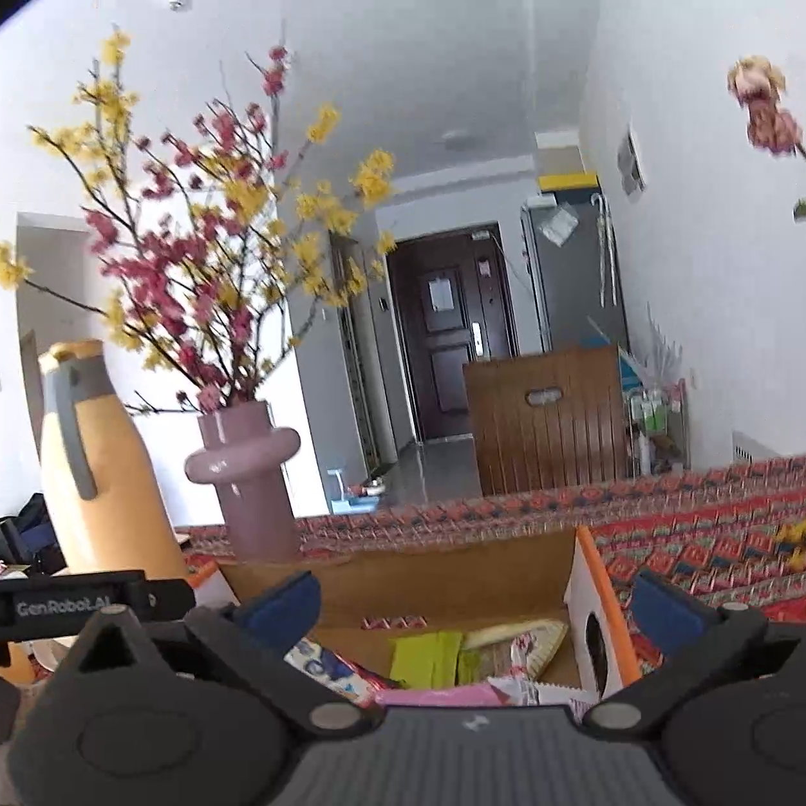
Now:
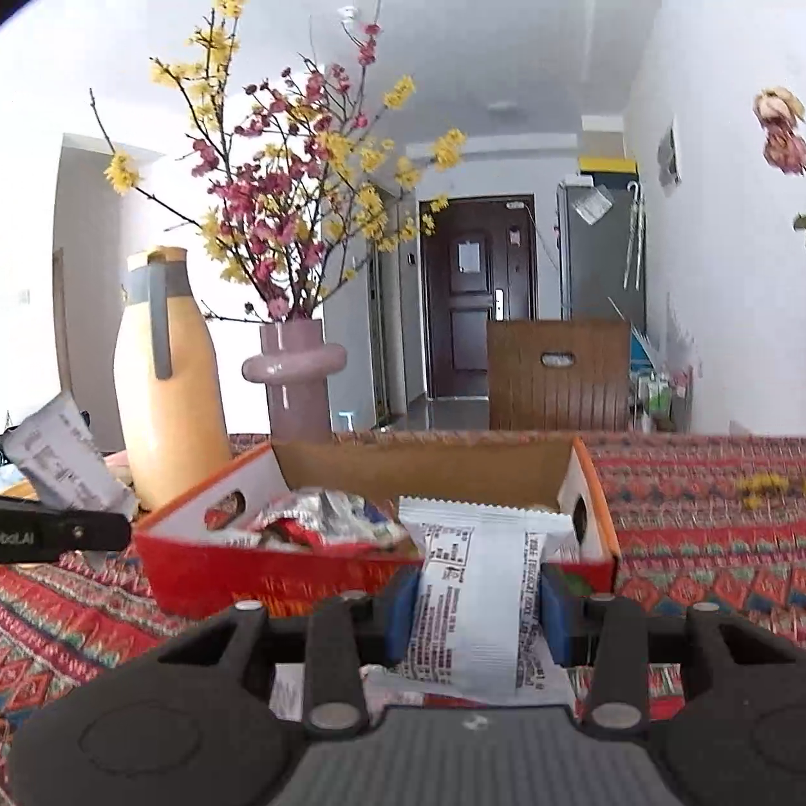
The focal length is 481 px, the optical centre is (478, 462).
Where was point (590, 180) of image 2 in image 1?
[552, 199]
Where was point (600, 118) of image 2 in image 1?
[554, 134]
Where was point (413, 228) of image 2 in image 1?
[361, 276]
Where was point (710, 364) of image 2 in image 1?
[704, 374]
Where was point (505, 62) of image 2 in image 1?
[451, 90]
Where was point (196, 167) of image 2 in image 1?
[95, 244]
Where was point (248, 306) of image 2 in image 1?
[181, 395]
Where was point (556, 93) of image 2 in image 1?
[507, 115]
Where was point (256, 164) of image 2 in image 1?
[164, 230]
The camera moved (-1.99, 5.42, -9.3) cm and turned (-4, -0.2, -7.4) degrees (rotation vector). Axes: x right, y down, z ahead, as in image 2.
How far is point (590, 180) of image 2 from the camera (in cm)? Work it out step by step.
Match in image 1: (552, 199)
Lens distortion: too large to triangulate
Estimated depth ≈ 268.8 cm
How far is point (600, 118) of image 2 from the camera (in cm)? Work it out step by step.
Match in image 1: (554, 134)
Lens distortion: too large to triangulate
Estimated depth ≈ 299.8 cm
